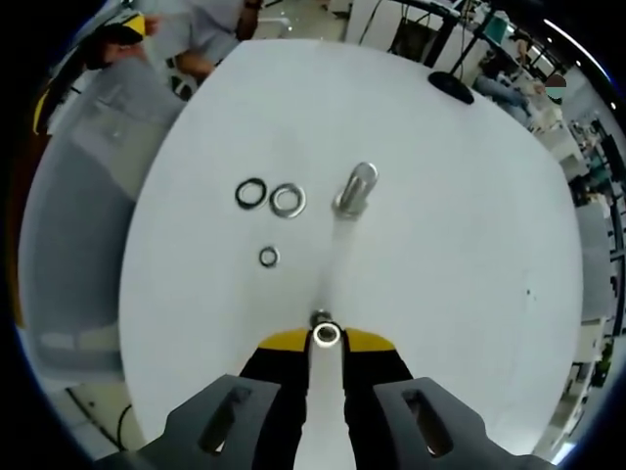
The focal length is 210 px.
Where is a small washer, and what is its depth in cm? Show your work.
Position in the image: (286, 212)
Endpoints: (270, 200), (305, 200)
Size in the image = 305 - 270 = 35 px
Physical size ~ 3.4 cm
Distance from the camera = focal length * physical size / size in the image = 210 * 3.4 / 35 = 20.4 cm
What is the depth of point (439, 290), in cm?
18.8
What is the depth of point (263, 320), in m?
0.17
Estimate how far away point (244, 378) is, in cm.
6.1
